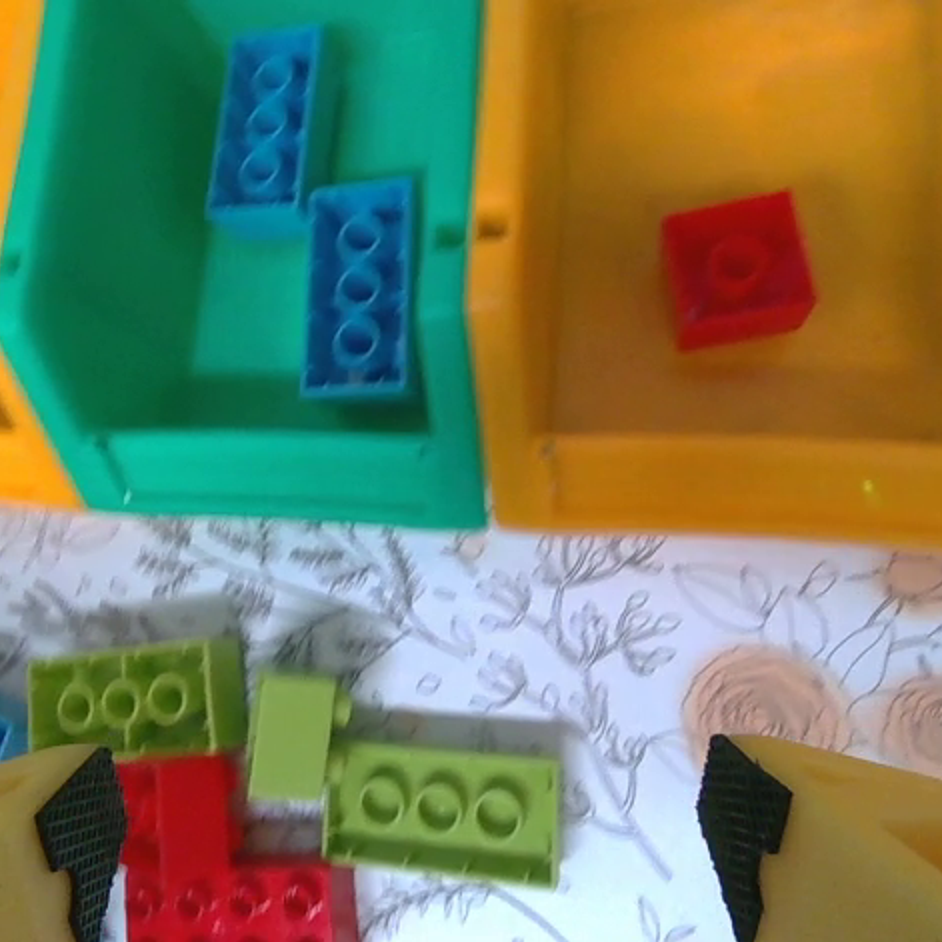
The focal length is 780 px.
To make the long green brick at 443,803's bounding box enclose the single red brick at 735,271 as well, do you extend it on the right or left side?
right
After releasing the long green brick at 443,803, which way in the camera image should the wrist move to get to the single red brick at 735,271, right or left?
right
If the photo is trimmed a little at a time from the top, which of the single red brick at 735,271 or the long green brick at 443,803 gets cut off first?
the single red brick
